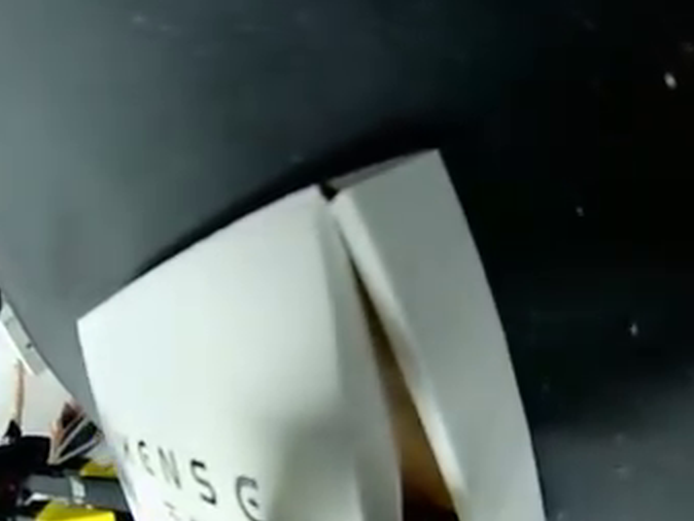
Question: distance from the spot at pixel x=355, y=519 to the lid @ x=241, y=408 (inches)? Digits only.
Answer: 1.5

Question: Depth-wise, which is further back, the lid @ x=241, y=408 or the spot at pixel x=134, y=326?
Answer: spot at pixel x=134, y=326

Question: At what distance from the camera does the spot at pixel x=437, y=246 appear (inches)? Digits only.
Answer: 3.6

